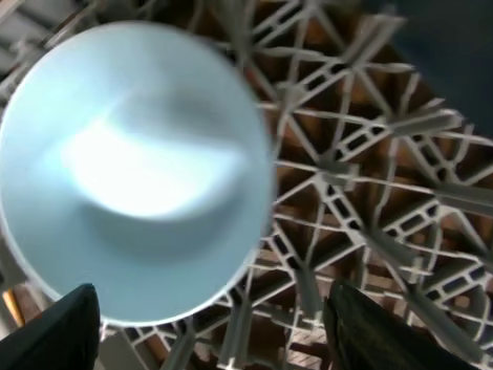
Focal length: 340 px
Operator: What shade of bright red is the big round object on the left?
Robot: It isn't red; it is pale blue.
Operator: how far is the point at (477, 63) away from the gripper tips
Report lengths in metres. Number only.
Robot: 0.143
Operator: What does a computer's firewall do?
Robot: It filters network traffic to block unwanted connections.
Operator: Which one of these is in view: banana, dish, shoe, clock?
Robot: Dish
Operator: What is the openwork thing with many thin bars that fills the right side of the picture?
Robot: A grey lattice-like rack
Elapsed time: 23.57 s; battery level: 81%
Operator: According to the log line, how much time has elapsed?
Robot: 23.57 s
